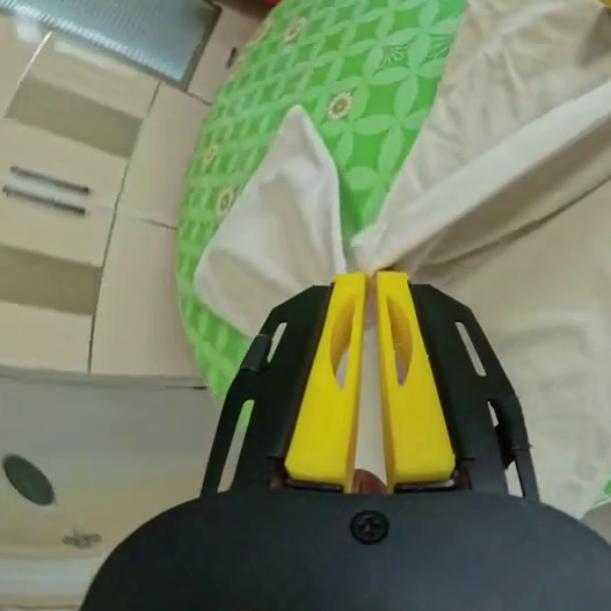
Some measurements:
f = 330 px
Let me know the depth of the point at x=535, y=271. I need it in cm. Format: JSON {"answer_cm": 23}
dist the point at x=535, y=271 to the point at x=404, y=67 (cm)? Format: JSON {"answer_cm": 36}
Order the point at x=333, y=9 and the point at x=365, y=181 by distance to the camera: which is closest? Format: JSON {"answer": "point at x=365, y=181"}
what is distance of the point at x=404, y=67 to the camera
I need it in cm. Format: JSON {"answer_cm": 38}
